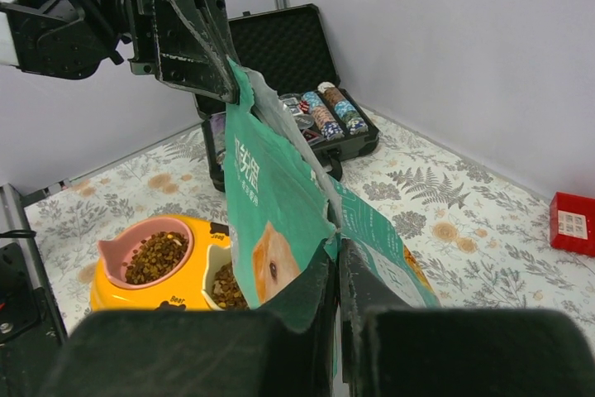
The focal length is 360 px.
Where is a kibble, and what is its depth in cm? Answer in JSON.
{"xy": [158, 255], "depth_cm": 53.5}
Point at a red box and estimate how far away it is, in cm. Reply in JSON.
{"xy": [577, 236], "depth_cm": 56.3}
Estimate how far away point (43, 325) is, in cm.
50.6
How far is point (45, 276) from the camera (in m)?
0.572
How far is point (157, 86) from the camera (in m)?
0.837
